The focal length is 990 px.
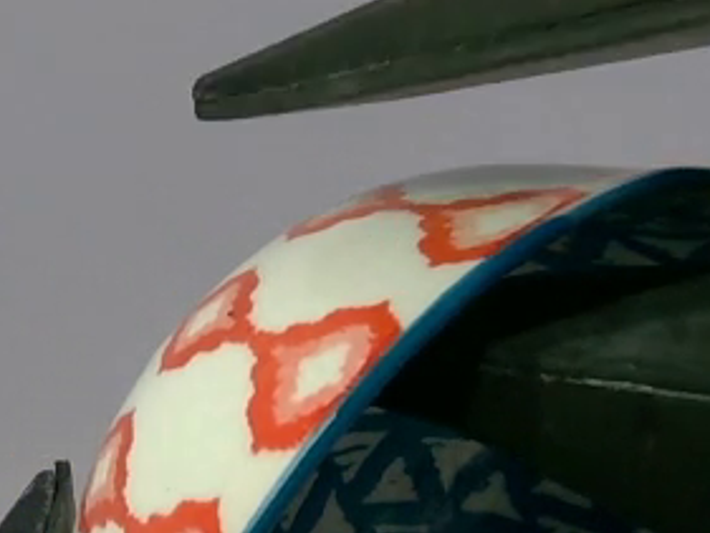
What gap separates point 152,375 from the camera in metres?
0.11

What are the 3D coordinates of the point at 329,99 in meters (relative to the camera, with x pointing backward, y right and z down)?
(-0.103, -0.003, -0.016)

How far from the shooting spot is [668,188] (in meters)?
0.11

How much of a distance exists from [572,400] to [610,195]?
0.071 ft

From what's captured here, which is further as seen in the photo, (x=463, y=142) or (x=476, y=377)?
(x=463, y=142)

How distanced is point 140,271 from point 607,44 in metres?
0.52

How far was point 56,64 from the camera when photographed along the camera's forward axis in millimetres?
528

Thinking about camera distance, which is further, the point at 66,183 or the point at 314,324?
the point at 66,183

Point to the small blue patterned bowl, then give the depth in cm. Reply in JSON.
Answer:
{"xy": [253, 405], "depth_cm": 9.2}

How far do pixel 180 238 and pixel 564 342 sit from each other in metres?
0.52

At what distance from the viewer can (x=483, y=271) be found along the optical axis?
0.306ft

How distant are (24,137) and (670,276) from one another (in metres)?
0.47

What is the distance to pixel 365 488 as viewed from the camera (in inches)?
6.57

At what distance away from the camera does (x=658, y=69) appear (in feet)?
2.48

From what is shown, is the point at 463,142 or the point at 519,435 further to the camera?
the point at 463,142

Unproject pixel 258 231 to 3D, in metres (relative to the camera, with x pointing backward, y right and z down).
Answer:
(-0.622, -0.061, -0.022)

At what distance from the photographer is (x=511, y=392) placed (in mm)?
97

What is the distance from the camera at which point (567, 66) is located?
94 mm
